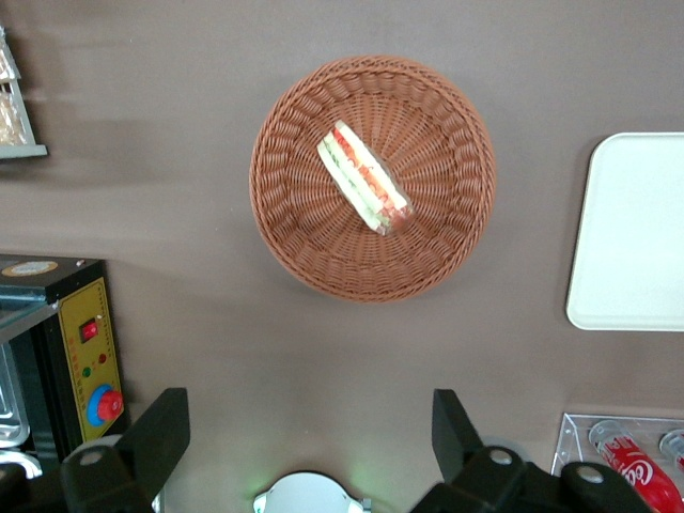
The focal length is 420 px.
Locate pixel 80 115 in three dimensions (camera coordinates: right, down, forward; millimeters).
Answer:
(-349, -193, 543)

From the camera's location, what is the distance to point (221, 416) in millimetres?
674

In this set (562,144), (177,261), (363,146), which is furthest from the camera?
(177,261)

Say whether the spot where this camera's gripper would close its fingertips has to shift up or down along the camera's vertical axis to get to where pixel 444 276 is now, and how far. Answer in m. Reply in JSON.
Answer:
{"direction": "up", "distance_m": 0.035}

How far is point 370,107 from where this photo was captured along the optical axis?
1.664 feet

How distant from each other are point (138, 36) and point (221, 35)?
4.16 inches

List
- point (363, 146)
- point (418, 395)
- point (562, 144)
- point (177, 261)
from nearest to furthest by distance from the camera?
point (363, 146) < point (562, 144) < point (177, 261) < point (418, 395)

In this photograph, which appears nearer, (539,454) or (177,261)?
(177,261)

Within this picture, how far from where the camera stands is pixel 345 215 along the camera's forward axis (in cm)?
54.9

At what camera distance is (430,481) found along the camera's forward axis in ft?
2.253

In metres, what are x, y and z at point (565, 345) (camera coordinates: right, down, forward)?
(0.321, 0.122, 0.599)

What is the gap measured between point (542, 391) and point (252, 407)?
450 millimetres

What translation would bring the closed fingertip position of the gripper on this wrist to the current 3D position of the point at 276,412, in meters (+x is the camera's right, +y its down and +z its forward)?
(-0.098, 0.188, 0.501)

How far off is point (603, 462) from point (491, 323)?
259mm

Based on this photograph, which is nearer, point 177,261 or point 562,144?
point 562,144

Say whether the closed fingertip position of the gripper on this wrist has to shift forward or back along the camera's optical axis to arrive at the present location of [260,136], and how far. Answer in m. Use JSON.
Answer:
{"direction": "forward", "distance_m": 0.321}

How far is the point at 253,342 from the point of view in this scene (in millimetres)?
629

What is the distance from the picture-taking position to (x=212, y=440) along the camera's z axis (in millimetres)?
689

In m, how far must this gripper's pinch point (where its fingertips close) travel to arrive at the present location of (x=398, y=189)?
0.311

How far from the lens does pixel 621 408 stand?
0.624 m

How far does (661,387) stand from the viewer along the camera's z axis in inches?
23.97

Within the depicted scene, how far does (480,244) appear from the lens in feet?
1.843

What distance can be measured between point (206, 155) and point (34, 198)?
0.860 feet

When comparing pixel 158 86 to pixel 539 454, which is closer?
pixel 158 86

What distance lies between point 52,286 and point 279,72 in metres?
0.383

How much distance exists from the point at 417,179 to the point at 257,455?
1.707 ft

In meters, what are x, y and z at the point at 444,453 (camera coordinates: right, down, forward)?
(0.031, 0.060, 0.129)
